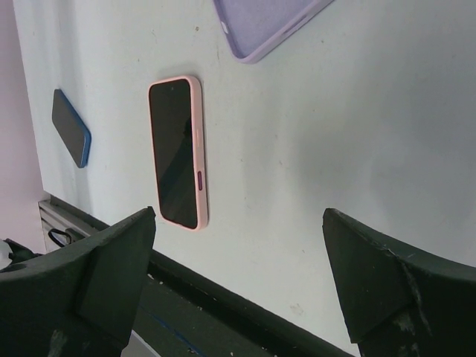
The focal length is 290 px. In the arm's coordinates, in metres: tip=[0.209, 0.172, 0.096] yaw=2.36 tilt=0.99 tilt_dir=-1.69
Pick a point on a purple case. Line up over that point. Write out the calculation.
Purple case: at (255, 25)
Spot straight below the gripper: (317, 190)
Offset right in the picture ≈ -0.048 m
Offset up in the picture ≈ 0.118 m
Picture right, in the arm's axes = (cos(yaw), sin(yaw)) = (cos(2.36), sin(2.36)) = (-0.710, 0.704)
Picture up, in the arm's axes = (-sin(yaw), cos(yaw)) = (-0.704, -0.710)
Move = offset right × picture right + offset up × picture up = -0.048 × (-0.710, 0.704) + 0.118 × (-0.704, -0.710) = (-0.049, -0.118) m
Goal = tip + move = (0.209, 0.172) + (-0.049, -0.118) = (0.160, 0.054) m
Distance to move = √((-0.049)² + (-0.118)²) = 0.128 m
Lined up to begin with (within 0.02 m)? 0.128 ≥ 0.02, so no
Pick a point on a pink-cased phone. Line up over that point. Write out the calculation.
Pink-cased phone: at (195, 88)
Spot straight below the gripper: (317, 190)
Offset right in the picture ≈ -0.116 m
Offset up in the picture ≈ 0.080 m
Picture right, in the arm's axes = (cos(yaw), sin(yaw)) = (cos(2.36), sin(2.36)) = (-0.710, 0.704)
Picture up, in the arm's axes = (-sin(yaw), cos(yaw)) = (-0.704, -0.710)
Move = offset right × picture right + offset up × picture up = -0.116 × (-0.710, 0.704) + 0.080 × (-0.704, -0.710) = (0.026, -0.138) m
Goal = tip + move = (0.209, 0.172) + (0.026, -0.138) = (0.235, 0.034) m
Distance to move = √(0.026² + (-0.138)²) = 0.140 m
Lined up to begin with (within 0.02 m)? 0.140 ≥ 0.02, so no
